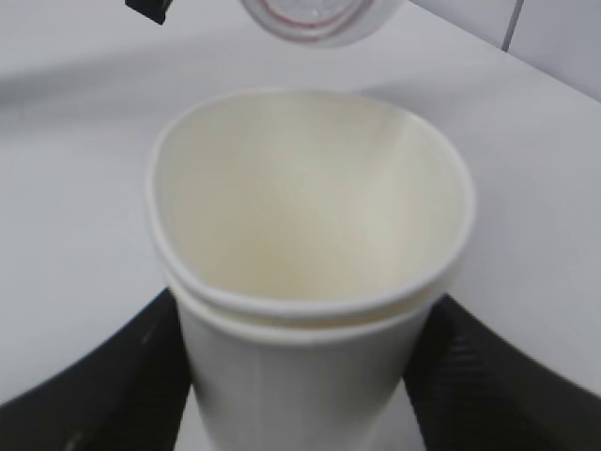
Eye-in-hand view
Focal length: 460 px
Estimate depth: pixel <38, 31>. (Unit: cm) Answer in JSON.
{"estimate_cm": 52}
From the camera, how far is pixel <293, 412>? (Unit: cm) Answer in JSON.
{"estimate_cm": 9}
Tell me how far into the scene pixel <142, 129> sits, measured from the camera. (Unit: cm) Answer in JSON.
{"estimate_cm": 37}
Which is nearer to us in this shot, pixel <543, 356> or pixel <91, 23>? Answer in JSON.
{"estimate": "pixel <543, 356>"}
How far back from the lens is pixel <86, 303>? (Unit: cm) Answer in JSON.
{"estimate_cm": 25}
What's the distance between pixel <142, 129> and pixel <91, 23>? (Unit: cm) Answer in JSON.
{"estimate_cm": 25}
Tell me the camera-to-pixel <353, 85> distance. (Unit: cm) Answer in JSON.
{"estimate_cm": 42}
